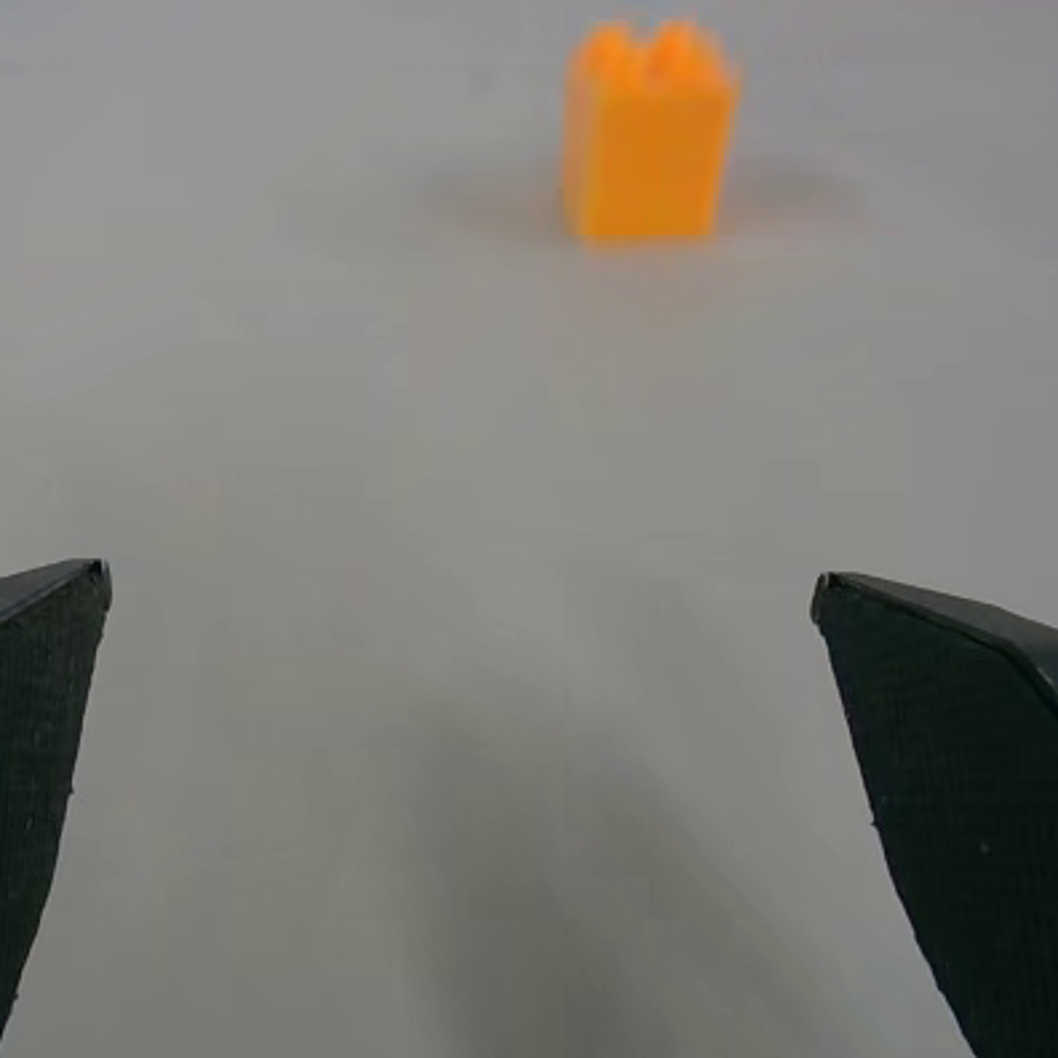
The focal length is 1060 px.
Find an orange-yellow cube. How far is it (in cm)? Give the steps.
Position in the image: (653, 134)
Edge pixels: (647, 33), (647, 239)
Size in the image = 239 - 33 = 206 px
Actual size ≈ 4.8 cm
Depth = focal length * actual size / size in the image = 1060 * 4.8 / 206 = 24.7 cm
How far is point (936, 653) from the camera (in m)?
0.084
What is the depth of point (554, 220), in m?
0.271
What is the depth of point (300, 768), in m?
0.138
